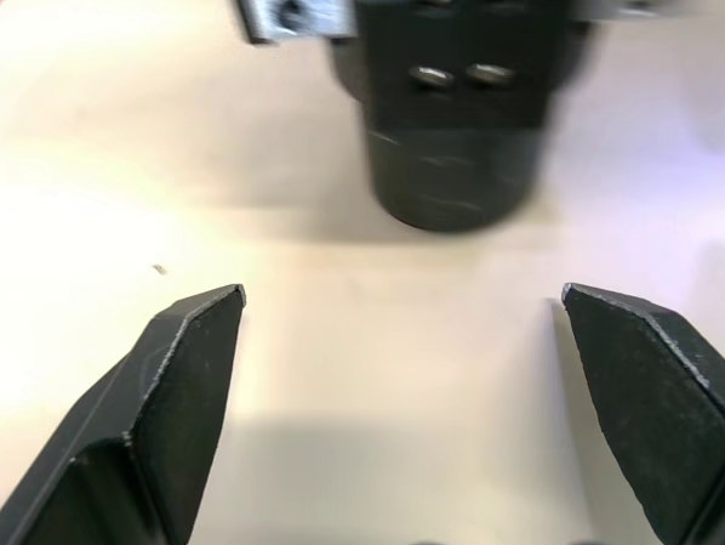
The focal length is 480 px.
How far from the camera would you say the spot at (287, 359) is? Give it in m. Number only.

0.105

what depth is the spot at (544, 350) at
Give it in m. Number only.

0.101

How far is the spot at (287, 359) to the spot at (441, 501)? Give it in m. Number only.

0.043

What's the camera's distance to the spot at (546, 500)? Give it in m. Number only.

0.085

